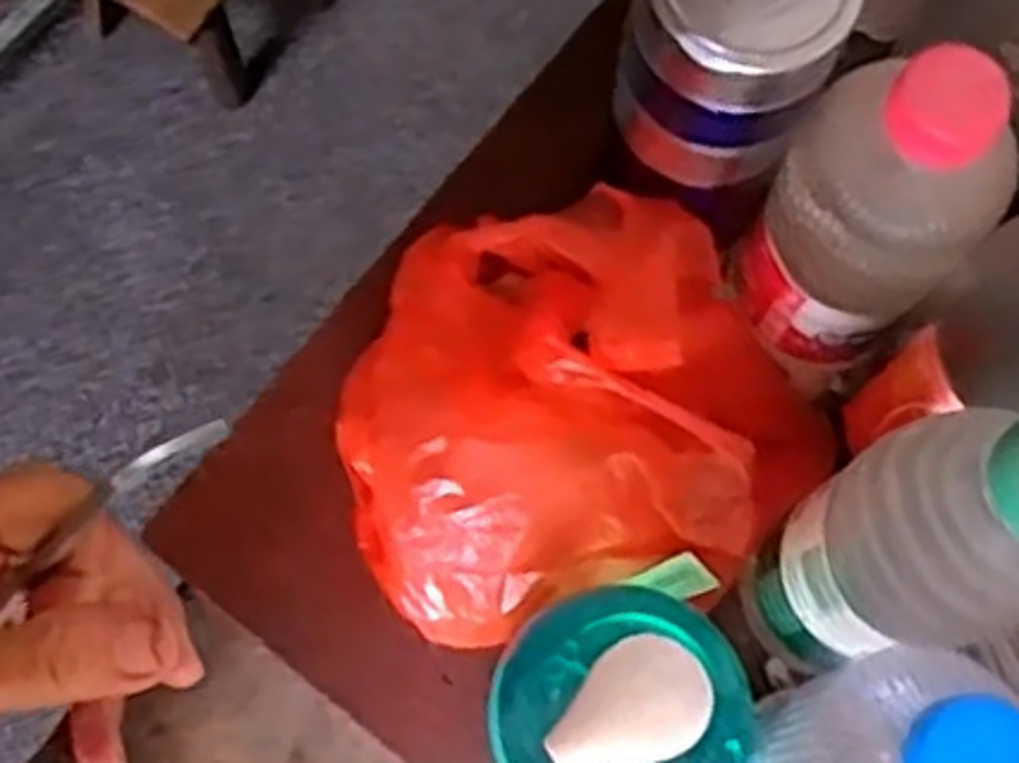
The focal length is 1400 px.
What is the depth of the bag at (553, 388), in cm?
50.9
